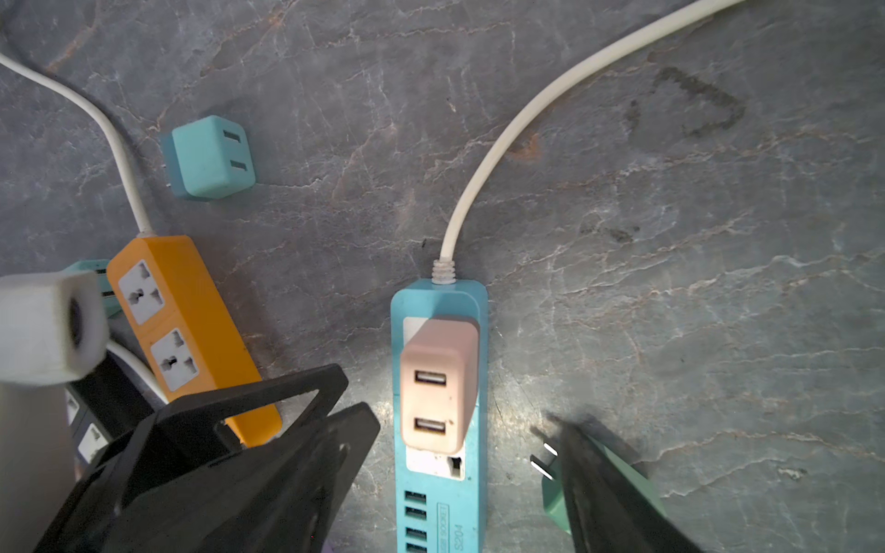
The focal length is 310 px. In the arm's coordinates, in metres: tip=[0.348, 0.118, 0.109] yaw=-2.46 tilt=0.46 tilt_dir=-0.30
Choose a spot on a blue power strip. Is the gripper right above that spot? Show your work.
Blue power strip: at (440, 505)
Going straight down, the gripper lands at: (458, 407)
Gap right in the picture ≈ -0.020 m
Gap up in the picture ≈ -0.080 m
Picture right, in the arm's axes = (cos(yaw), sin(yaw)) = (cos(-2.46), sin(-2.46)) = (-0.777, -0.630)
Picture up, in the arm's axes = (-sin(yaw), cos(yaw)) = (0.630, -0.777)
Move = gap right × picture right + gap up × picture up = -0.020 × (-0.777, -0.630) + (-0.080) × (0.630, -0.777) = (-0.035, 0.075) m
Target = tip + move = (0.348, 0.118) + (-0.035, 0.075) = (0.313, 0.193) m
Length of the move = √((-0.035)² + 0.075²) = 0.083 m
Lined up (within 0.02 m)? 0.083 ≥ 0.02, so no
